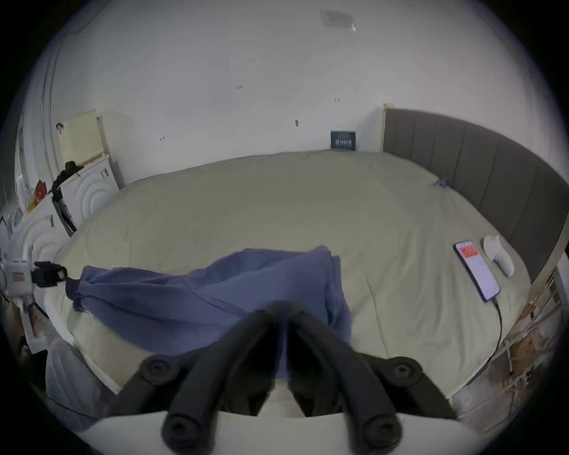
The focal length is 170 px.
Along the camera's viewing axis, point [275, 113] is ninety centimetres out.
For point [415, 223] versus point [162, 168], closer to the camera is point [415, 223].
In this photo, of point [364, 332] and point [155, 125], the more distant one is point [155, 125].
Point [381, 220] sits thirty-six centimetres from the camera.
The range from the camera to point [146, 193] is sixty-nine centimetres.
